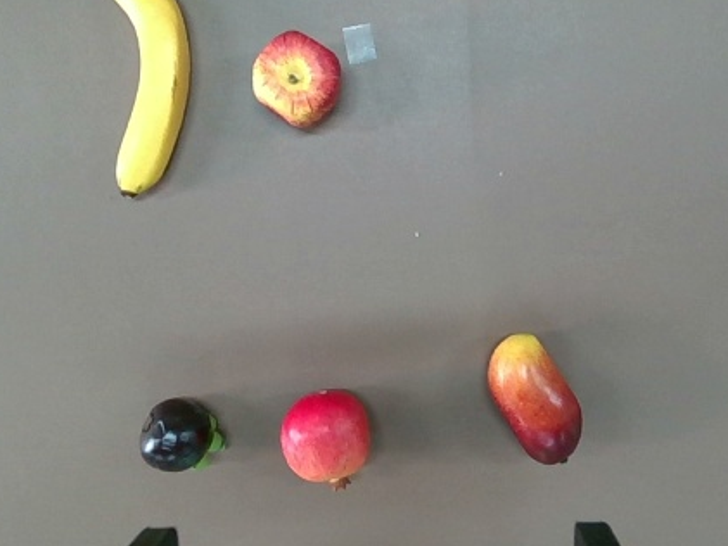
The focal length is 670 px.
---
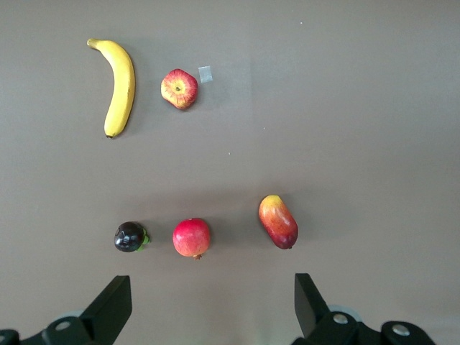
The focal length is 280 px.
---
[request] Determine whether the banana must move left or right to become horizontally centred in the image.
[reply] right
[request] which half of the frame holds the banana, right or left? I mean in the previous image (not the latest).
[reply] left
